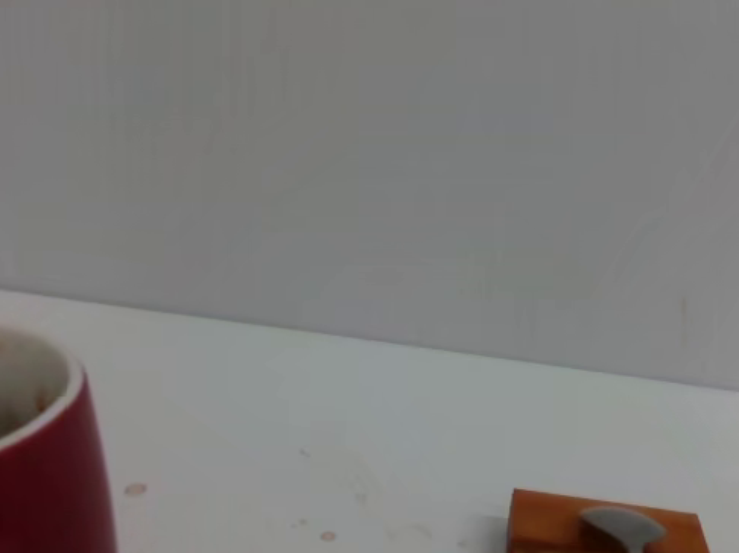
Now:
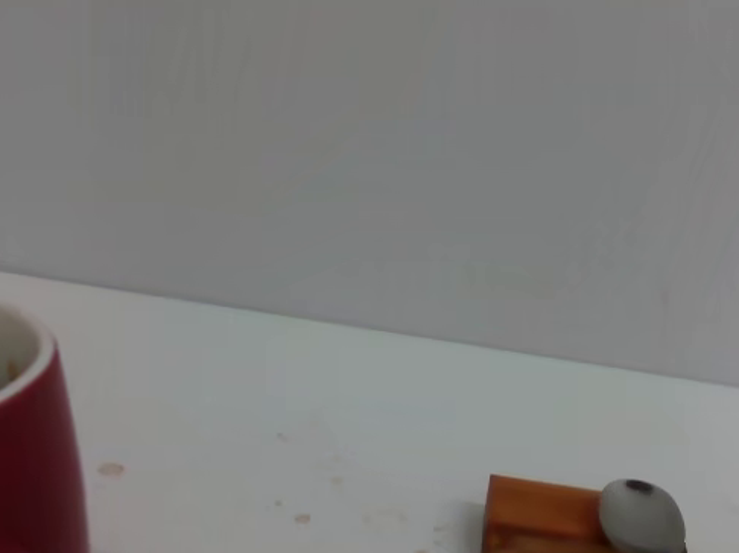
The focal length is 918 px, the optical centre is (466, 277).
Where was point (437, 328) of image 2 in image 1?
[454, 341]
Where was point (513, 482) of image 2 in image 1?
[536, 496]
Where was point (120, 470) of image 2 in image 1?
[143, 489]
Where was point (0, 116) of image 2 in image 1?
[19, 140]
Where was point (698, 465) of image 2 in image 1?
[720, 474]
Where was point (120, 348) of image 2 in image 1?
[142, 368]
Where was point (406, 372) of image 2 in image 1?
[425, 386]
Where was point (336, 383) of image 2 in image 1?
[356, 398]
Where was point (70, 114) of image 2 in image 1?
[87, 137]
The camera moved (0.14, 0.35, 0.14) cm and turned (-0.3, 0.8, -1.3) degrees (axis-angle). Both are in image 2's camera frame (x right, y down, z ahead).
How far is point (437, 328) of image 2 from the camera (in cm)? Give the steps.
In image 1: (454, 341)
Lens distortion: small
Corrected for the turn = (454, 341) rotated by (0.3, -0.8, 1.3) degrees = (440, 336)
Shift in y = 336 − 328 = 8 px, too small to triangulate
Depth by eye ≈ 44.2 cm
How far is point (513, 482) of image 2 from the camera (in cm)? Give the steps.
In image 1: (536, 496)
Lens distortion: small
Corrected for the turn = (536, 496) rotated by (0.3, -0.8, 1.3) degrees = (518, 492)
Shift in y = 492 − 482 = 10 px
Pixels from centre = 492 − 277 = 215 px
Depth = (focal length × move down − pixels from centre × move ahead) / shift = (918 × 0.35 − 215 × 0.14) / 10 = (321.3 − 30.1) / 10 = 291.2 / 10 = 29.1 cm
